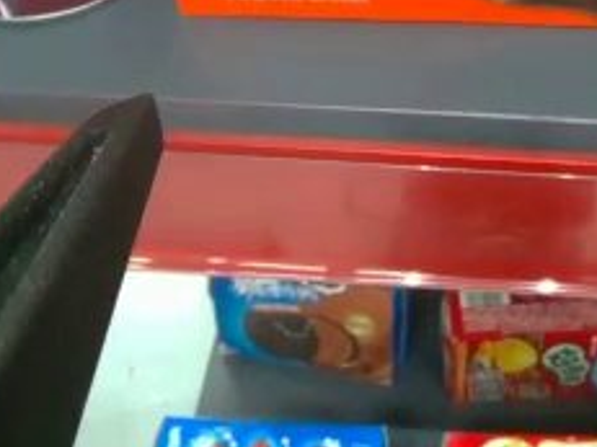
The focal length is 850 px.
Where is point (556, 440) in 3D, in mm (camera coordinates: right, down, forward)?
(146, 122, 468)

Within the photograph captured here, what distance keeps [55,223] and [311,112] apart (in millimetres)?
125

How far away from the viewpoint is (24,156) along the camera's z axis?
23.6cm

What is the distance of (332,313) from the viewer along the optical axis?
558mm

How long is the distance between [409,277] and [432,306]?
376mm

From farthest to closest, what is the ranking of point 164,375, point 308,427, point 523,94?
1. point 164,375
2. point 308,427
3. point 523,94

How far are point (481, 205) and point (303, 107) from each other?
53mm

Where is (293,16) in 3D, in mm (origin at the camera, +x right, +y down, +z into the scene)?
(-1, -59, 243)

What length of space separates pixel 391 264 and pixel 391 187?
0.023 m

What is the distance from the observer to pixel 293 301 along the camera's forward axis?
55.9 centimetres

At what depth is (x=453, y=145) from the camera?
0.213m

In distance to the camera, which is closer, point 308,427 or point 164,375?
point 308,427

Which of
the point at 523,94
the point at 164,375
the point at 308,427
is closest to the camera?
the point at 523,94

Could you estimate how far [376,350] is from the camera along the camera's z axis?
57.1 centimetres

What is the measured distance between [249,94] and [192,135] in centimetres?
1.8

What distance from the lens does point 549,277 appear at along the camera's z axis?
0.221 metres

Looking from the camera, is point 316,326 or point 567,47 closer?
point 567,47

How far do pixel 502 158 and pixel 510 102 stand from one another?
16 millimetres

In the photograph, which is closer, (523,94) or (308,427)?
(523,94)

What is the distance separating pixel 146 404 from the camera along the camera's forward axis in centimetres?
111.0

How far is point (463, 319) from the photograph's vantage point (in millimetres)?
523

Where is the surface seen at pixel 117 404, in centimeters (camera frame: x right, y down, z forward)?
(-22.1, 22.5, 111.6)

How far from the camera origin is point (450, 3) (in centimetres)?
22.8
